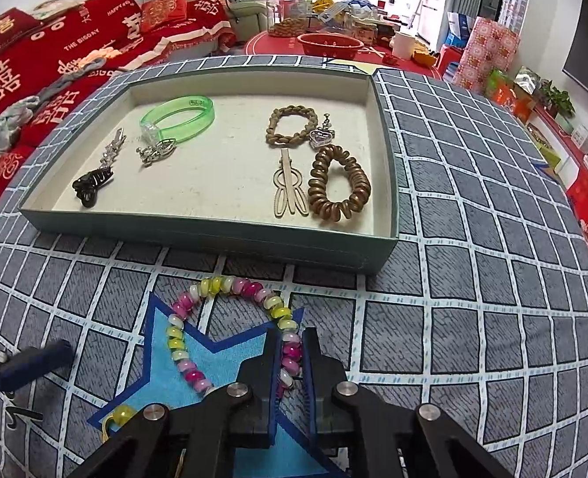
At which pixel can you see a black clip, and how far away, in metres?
[92,182], 0.173 metres

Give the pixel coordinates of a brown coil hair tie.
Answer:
(338, 182)

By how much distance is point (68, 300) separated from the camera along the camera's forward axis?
0.435 ft

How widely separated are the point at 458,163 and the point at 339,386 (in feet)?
0.739

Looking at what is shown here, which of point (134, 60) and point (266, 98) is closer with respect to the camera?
point (266, 98)

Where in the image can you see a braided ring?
[292,125]

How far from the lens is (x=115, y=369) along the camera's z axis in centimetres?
11.1

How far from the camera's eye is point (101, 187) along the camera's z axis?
187 millimetres

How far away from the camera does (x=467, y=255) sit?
0.502ft

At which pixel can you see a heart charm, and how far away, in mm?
[318, 136], 207 mm

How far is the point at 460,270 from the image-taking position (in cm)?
14.7

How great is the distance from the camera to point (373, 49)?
79.2cm

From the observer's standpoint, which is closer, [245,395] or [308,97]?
[245,395]

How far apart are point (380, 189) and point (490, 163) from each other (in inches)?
6.39

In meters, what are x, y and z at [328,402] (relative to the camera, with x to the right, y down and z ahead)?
(0.011, 0.050, 0.072)

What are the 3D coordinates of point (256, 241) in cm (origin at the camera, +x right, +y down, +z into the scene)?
(-1.8, 0.1, 13.2)

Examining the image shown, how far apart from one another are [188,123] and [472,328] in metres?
0.256

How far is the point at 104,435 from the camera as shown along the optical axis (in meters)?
0.087

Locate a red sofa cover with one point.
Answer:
(54,57)

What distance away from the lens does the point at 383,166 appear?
167 mm

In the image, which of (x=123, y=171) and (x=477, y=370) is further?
(x=123, y=171)

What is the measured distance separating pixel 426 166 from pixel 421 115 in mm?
105
